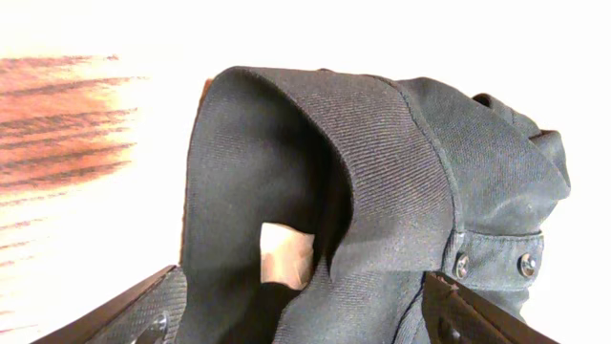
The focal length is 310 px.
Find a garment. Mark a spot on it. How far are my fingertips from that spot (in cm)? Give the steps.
Where the fingertips would meet: at (303, 282), depth ≈ 9.5 cm
Garment: at (399, 167), depth ≈ 11.0 cm
Forward = object depth - fingertip depth = 11.0 - 9.5 = 1.5 cm
Right of the fingertips ≈ 3.4 cm
Down from the fingertips ≈ -3.5 cm
Distance = sqrt(forward^2 + right^2 + down^2) = sqrt(1.5^2 + 3.4^2 + (-3.5)^2) = 5.1 cm
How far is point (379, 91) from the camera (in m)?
0.119
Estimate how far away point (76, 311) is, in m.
0.124
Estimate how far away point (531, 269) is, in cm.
15.9
